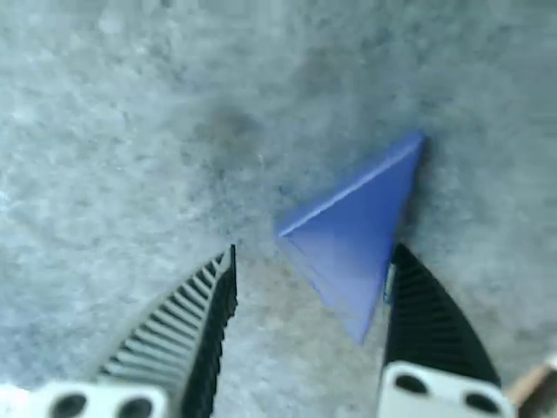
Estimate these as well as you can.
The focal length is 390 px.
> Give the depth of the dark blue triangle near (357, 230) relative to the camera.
roughly 0.103 m
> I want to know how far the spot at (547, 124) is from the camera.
roughly 0.097 m
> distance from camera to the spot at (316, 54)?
roughly 0.093 m
